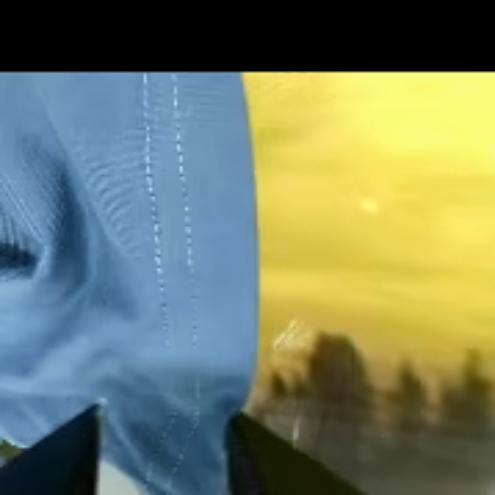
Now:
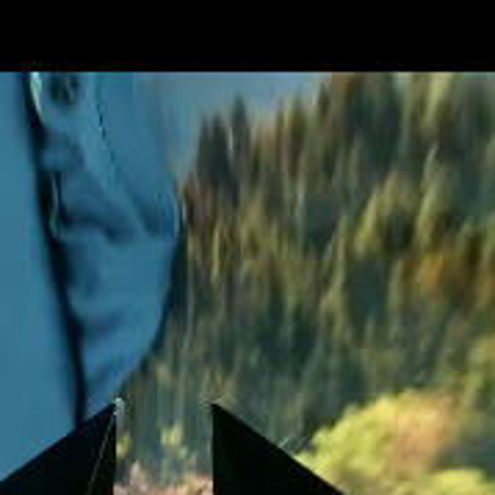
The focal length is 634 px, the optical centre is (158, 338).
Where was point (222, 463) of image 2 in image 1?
on the gripper
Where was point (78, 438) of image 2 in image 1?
on the gripper
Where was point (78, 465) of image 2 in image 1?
on the gripper
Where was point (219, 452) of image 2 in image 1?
on the gripper
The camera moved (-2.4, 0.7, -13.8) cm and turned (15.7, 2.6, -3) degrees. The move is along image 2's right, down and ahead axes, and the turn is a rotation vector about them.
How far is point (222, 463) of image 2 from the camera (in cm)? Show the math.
In image 1: it moves with the camera, so can't triangulate
Estimated depth ≈ 17.5 cm
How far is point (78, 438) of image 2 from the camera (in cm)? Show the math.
In image 1: it moves with the camera, so can't triangulate
Estimated depth ≈ 16.7 cm
